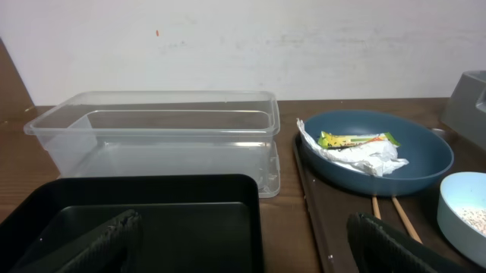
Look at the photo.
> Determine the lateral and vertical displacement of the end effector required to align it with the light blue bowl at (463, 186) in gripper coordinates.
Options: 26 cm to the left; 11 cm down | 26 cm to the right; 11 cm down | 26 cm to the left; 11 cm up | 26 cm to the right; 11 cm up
26 cm to the right; 11 cm down
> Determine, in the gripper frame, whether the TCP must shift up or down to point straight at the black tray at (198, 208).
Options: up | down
down
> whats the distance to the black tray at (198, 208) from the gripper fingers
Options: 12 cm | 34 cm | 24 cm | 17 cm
24 cm
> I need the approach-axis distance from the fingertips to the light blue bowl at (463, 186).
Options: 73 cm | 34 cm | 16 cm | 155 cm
16 cm
